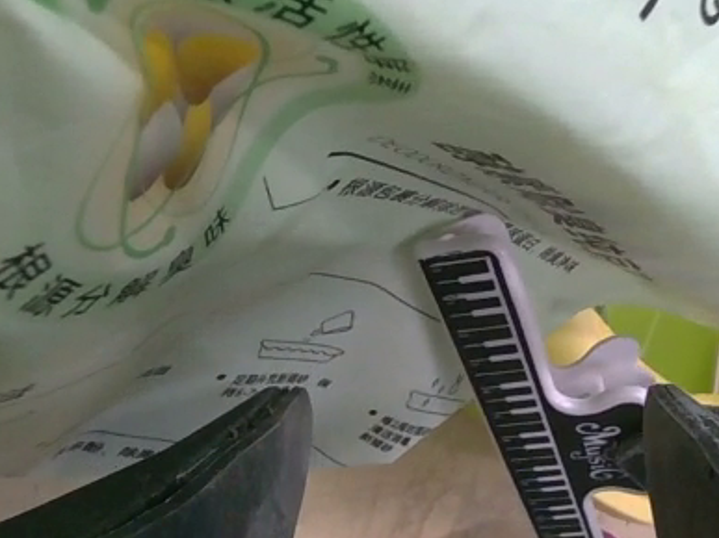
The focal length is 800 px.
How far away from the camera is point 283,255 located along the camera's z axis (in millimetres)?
126

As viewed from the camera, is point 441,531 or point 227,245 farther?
point 441,531

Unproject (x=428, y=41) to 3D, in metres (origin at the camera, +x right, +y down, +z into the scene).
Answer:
(0.006, -0.018, 0.065)

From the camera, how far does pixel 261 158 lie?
94mm

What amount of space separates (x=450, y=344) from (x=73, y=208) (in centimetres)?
13.4

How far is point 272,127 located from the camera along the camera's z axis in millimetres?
90

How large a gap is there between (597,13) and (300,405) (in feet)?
0.304

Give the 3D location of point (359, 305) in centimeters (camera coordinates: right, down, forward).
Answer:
(0.1, 0.8, 17.1)

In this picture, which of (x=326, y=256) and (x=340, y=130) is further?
(x=326, y=256)

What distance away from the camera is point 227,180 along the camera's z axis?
8.9 centimetres

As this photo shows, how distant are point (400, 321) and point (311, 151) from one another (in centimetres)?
8.3

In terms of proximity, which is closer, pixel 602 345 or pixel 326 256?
pixel 326 256

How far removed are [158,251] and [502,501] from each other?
382 mm

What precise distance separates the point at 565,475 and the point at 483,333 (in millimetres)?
57

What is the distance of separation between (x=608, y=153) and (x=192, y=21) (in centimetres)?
4.7

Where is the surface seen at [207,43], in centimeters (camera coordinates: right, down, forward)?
(-1.2, -1.9, 7.0)

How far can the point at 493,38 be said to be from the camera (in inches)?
2.67

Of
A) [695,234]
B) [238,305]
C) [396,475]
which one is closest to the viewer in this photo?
[695,234]

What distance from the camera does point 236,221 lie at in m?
0.097

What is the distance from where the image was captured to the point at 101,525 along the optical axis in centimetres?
8.7

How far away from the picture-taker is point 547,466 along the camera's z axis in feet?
0.668

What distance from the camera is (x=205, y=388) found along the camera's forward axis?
16.6 cm

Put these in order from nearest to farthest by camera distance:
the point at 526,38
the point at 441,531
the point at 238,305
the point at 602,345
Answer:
1. the point at 526,38
2. the point at 238,305
3. the point at 602,345
4. the point at 441,531
